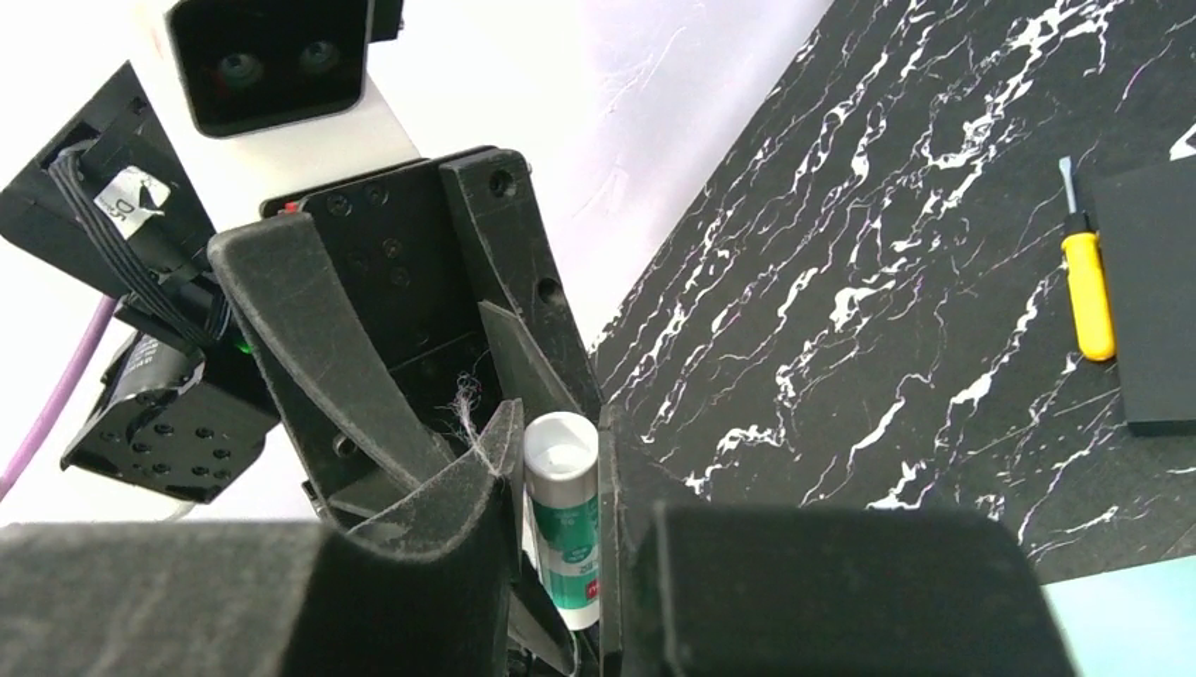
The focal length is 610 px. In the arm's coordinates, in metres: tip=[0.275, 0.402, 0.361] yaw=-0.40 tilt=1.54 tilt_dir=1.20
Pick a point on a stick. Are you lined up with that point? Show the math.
Stick: pixel (564, 522)
Going straight down, the gripper lands at: (1014, 631)
Error right in the picture ≈ -0.003 m
Error up in the picture ≈ -0.024 m (measured in the arm's xy plane; from this camera angle, the point appears above the landing spot)
Picture right, in the arm's axes = (cos(yaw), sin(yaw)) = (cos(-0.40), sin(-0.40)) = (0.921, -0.389)
Picture up, in the arm's axes = (-sin(yaw), cos(yaw)) = (0.389, 0.921)
Move = error right × picture right + error up × picture up = -0.003 × (0.921, -0.389) + (-0.024) × (0.389, 0.921) = (-0.012, -0.021) m
Target = tip + move = (0.275, 0.402) + (-0.012, -0.021) = (0.263, 0.381) m
Length of the move = √((-0.012)² + (-0.021)²) = 0.024 m
Lined up (within 0.02 m)? 0.024 ≥ 0.02, so no
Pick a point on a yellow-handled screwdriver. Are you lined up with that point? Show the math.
Yellow-handled screwdriver: pixel (1086, 289)
Going straight down, the gripper lands at: (1014, 631)
Error right in the picture ≈ 0.114 m
Error up in the picture ≈ 0.169 m
Picture right, in the arm's axes = (cos(yaw), sin(yaw)) = (cos(-0.40), sin(-0.40)) = (0.921, -0.389)
Picture up, in the arm's axes = (-sin(yaw), cos(yaw)) = (0.389, 0.921)
Move = error right × picture right + error up × picture up = 0.114 × (0.921, -0.389) + 0.169 × (0.389, 0.921) = (0.171, 0.111) m
Target = tip + move = (0.275, 0.402) + (0.171, 0.111) = (0.446, 0.513) m
Length of the move = √(0.171² + 0.111²) = 0.204 m
Lined up (within 0.02 m)? 0.204 ≥ 0.02, so no
